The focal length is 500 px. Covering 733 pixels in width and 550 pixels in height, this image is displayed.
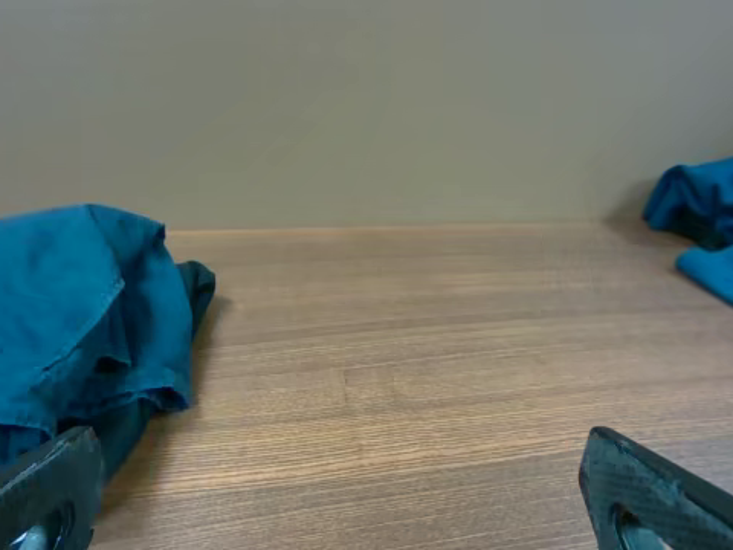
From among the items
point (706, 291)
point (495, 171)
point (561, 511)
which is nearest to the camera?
point (561, 511)

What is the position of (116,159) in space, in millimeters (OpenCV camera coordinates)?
(-280, -129, 541)

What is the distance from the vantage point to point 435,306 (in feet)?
1.579

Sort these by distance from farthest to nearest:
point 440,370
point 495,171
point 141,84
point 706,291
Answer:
1. point 495,171
2. point 706,291
3. point 141,84
4. point 440,370

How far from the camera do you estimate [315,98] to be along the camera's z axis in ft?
1.817

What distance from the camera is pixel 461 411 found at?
1.180 feet

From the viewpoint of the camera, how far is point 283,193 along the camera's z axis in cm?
60.3

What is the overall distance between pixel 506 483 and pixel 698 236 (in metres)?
0.533

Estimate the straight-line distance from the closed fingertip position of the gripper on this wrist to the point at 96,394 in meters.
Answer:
0.243

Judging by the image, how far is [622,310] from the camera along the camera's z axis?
503 mm

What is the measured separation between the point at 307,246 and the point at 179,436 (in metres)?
0.297

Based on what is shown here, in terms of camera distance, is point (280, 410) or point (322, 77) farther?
point (322, 77)

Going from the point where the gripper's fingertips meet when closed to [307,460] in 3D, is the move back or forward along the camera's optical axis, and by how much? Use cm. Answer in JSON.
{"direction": "forward", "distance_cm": 21.5}

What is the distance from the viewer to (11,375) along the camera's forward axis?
230 mm

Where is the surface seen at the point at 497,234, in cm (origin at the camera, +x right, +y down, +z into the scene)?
(16.8, -5.2, 64.8)

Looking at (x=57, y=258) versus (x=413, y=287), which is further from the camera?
(x=413, y=287)

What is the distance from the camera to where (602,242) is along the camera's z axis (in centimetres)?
65.2

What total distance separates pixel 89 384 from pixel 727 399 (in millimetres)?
459

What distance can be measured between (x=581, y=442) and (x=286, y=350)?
22.7 centimetres

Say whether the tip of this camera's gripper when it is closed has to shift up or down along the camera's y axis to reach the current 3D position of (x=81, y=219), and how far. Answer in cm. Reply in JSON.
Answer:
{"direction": "up", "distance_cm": 7.6}

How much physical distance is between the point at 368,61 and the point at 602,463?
53.1 cm

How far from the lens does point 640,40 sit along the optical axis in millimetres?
600

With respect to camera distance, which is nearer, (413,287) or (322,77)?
(413,287)

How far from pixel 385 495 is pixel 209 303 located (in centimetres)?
25.0

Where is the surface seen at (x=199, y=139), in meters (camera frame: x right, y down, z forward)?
(-0.188, -0.152, 0.549)

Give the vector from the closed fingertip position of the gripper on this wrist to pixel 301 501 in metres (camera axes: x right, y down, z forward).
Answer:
(-0.033, 0.097, 0.188)

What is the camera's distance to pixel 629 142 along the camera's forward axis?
671mm
